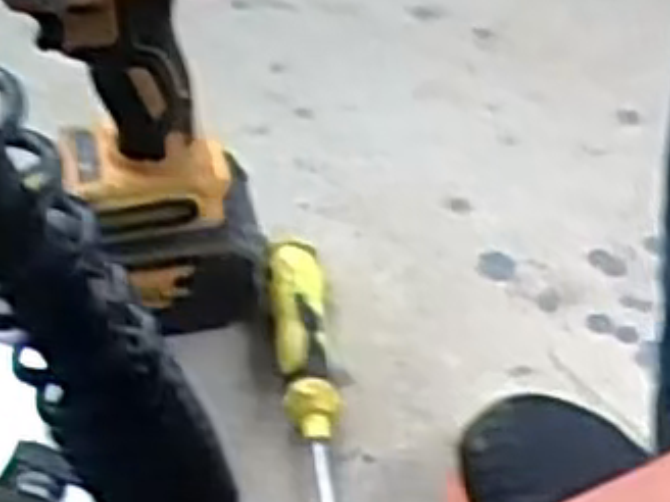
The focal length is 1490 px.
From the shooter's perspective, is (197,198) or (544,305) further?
(544,305)

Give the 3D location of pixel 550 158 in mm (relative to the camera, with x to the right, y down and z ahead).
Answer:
(126, -54, 877)

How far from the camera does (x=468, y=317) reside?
31.27 inches

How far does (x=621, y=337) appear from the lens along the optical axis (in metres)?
0.787

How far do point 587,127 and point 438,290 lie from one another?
16.7cm

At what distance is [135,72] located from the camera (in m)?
0.666

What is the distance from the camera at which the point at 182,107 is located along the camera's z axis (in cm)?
68.9

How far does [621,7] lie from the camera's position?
1.006 metres

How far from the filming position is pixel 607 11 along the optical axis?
3.284 feet

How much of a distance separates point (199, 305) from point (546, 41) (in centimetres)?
33.5

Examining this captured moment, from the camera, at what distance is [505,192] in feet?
2.795

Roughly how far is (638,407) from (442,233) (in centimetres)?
15.0

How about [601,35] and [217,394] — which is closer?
[217,394]

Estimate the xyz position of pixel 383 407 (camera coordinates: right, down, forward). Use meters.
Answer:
(0.024, 0.078, 0.746)

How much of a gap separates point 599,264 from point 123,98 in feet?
0.955

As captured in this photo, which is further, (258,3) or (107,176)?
(258,3)

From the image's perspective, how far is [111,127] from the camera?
2.367 feet

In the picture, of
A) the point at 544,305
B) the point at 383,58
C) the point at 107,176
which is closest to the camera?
the point at 107,176

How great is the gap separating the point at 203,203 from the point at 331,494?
0.153m

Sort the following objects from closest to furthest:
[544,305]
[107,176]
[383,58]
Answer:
[107,176] → [544,305] → [383,58]

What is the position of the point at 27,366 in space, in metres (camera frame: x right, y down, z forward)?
(-0.097, 0.037, 0.465)

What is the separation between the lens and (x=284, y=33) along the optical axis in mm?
953

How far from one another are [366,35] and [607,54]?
0.506ft
